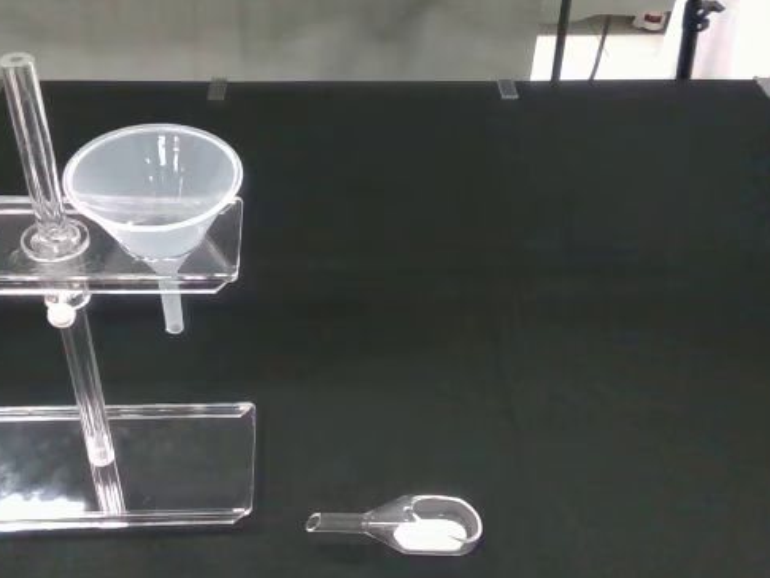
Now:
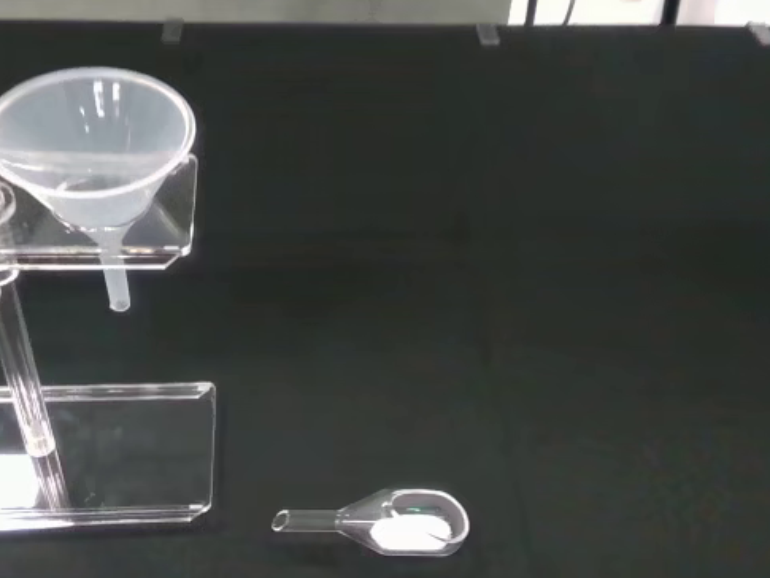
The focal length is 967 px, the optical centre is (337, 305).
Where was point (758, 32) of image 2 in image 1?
[764, 85]
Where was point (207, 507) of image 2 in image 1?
[248, 510]
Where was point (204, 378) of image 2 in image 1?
[245, 398]
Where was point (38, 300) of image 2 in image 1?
[98, 331]
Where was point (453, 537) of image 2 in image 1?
[468, 538]
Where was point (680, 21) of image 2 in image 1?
[695, 75]
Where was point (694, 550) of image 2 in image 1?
[690, 553]
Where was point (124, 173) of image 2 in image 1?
[181, 213]
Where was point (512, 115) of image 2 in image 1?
[528, 164]
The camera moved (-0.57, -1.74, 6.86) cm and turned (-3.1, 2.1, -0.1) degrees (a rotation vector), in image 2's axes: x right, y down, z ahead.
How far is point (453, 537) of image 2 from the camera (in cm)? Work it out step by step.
In image 1: (468, 538)
Lens distortion: small
Corrected for the turn = (468, 538) rotated by (3.1, -2.1, 0.1) degrees = (430, 483)
Parallax in y = 483 − 537 = -54 px
Pixels from centre = 483 − 305 = 178 px
Depth = (focal length × move down − pixels from centre × move ahead) ÷ parallax = (967 × (-1.74) − 178 × 6.86) ÷ (-54) = (-1682.58 − 1221.08) ÷ (-54) = -2903.66 ÷ (-54) = 53.8 cm
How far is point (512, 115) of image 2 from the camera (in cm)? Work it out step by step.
In image 1: (528, 164)
Lens distortion: small
Corrected for the turn = (528, 164) rotated by (3.1, -2.1, 0.1) degrees = (493, 112)
Parallax in x = 493 − 512 = -19 px
Pixels from centre = 493 − 337 = 156 px
Depth = (focal length × move right − pixels from centre × move ahead) ÷ parallax = (967 × (-0.57) − 156 × 6.86) ÷ (-19) = (-551.19 − 1070.16) ÷ (-19) = -1621.35 ÷ (-19) = 85.3 cm
